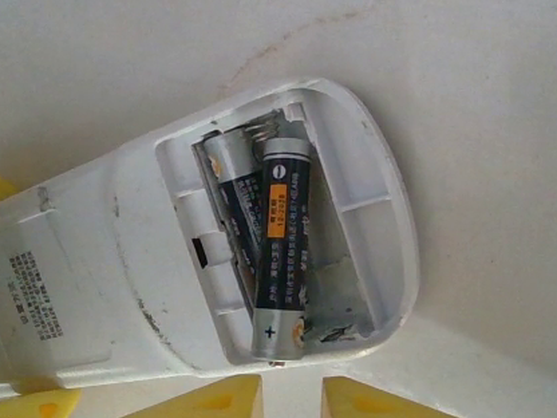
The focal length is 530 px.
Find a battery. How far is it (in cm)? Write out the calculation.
Location: (280, 298)
Endpoints: (276, 360), (289, 138)
Span in pixels = sqrt((289 - 276)**2 + (360 - 138)**2) = 222 px
Actual span ~ 4.4 cm
Depth = focal length * actual span / span in pixels = 530 * 4.4 / 222 = 10.5 cm
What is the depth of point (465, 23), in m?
0.094
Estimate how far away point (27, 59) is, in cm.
14.9
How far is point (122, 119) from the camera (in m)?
0.136
